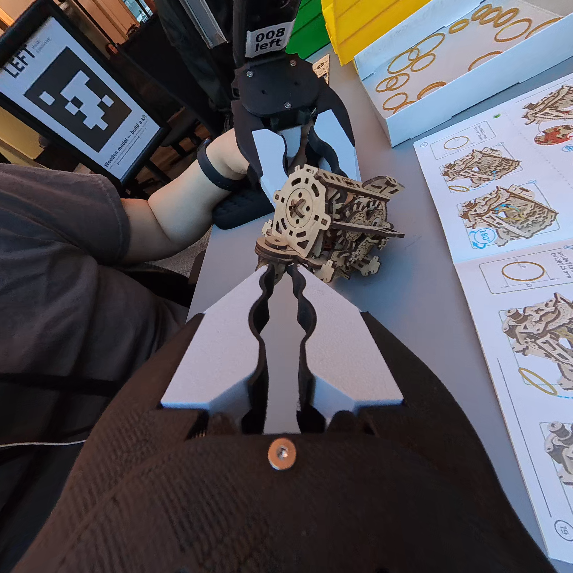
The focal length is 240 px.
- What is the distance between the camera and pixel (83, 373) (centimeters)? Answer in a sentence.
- The picture puts pixel (83, 373) at a depth of 25.2cm.
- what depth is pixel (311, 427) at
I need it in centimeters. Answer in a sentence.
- Looking through the camera, pixel (311, 427) is about 17.8cm away.
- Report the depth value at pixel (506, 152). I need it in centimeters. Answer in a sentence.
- Pixel (506, 152) appears at a camera distance of 19.2cm.
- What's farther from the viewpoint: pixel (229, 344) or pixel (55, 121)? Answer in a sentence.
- Between pixel (229, 344) and pixel (55, 121), the more distant from the lens is pixel (55, 121).
